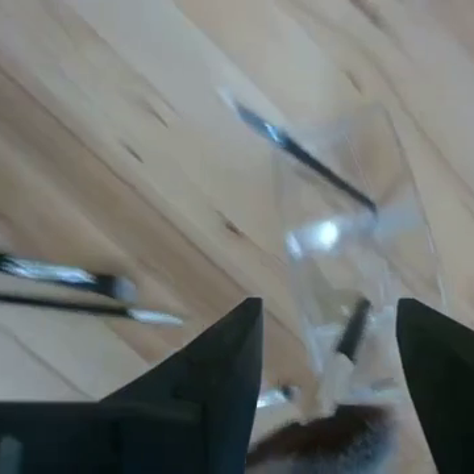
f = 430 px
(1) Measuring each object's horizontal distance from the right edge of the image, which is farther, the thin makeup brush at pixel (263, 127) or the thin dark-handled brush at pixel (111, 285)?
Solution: the thin dark-handled brush
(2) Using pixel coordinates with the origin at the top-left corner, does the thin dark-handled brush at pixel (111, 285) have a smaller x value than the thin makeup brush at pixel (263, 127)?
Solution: yes
